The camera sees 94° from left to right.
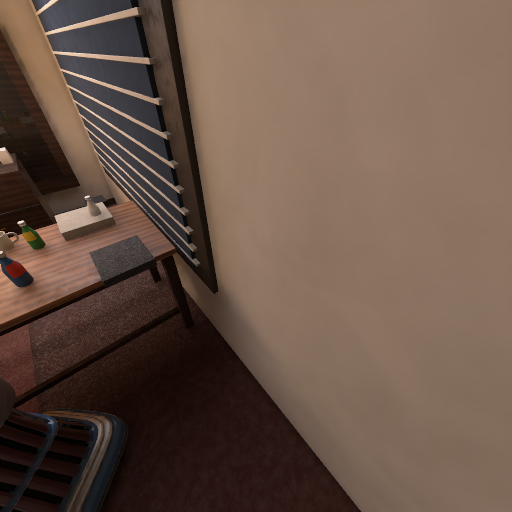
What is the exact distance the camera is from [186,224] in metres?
1.148

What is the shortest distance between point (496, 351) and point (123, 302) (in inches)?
85.63

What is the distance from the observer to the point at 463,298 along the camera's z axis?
1.204 ft

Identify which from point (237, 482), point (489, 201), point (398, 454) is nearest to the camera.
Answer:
point (489, 201)

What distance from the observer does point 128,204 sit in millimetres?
1660

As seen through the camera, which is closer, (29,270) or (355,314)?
(355,314)

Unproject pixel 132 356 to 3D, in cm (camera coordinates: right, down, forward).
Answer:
(-83.9, 68.3, 161.9)

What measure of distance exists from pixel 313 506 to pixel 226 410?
0.578 m

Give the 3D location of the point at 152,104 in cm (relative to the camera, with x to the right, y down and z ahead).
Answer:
(-36.1, -52.9, 83.3)

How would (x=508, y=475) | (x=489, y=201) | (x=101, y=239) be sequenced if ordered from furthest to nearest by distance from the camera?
(x=101, y=239) > (x=508, y=475) > (x=489, y=201)

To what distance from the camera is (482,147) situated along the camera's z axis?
281 mm

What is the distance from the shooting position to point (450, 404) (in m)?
0.467

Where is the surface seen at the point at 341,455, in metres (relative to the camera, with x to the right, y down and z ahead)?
(0.352, 0.821, 0.981)

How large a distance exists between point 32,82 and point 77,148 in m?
0.614

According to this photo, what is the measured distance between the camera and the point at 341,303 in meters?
0.587

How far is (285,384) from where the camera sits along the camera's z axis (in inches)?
44.75

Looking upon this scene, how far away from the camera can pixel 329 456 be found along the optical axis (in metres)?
1.091

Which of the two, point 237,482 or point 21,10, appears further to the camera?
point 21,10

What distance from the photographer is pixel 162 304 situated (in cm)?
194.5

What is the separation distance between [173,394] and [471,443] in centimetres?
142.1

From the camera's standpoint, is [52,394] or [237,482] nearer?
[237,482]

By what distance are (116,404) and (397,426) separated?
148.6cm

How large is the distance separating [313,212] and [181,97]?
0.555m
